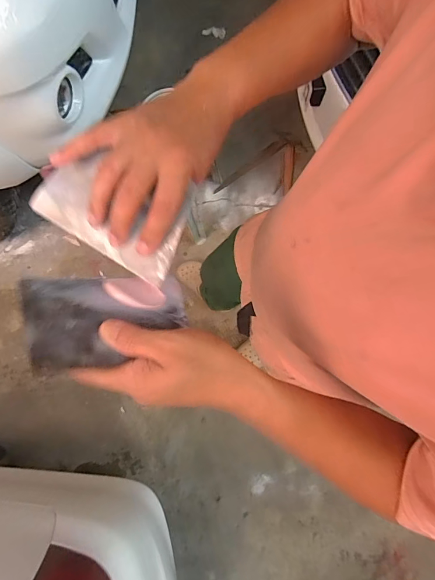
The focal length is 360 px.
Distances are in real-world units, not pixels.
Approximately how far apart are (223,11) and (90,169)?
2051mm

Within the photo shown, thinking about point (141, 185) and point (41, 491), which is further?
point (41, 491)

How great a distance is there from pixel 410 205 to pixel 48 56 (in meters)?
0.951

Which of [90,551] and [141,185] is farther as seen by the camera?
[90,551]

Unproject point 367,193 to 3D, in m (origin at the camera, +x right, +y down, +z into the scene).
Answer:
(0.125, -0.081, 0.302)

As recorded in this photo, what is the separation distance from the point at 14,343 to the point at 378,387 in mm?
1673

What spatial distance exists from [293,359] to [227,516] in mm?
1236

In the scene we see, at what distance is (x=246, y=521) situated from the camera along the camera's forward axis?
1.432 m

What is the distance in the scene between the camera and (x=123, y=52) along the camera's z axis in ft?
3.701

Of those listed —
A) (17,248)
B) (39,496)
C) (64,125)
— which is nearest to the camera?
(39,496)

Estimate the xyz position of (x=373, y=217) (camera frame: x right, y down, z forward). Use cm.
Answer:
(12.6, -5.8, 29.3)

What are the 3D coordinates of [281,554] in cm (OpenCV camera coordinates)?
(25.3, 103.7, 142.3)

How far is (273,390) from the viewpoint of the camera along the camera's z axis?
0.301 metres

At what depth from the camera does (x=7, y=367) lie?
157.9cm

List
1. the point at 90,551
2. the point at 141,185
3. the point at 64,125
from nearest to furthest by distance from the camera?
the point at 141,185 → the point at 90,551 → the point at 64,125

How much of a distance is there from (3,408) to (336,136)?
1701mm

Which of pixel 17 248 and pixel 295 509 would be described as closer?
pixel 295 509

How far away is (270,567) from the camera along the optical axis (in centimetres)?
144.0

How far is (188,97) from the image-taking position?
0.323 metres

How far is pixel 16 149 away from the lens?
3.177ft

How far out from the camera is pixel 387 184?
28.2 cm

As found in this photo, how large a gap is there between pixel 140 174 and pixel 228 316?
1282mm

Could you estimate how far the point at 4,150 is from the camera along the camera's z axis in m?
0.958
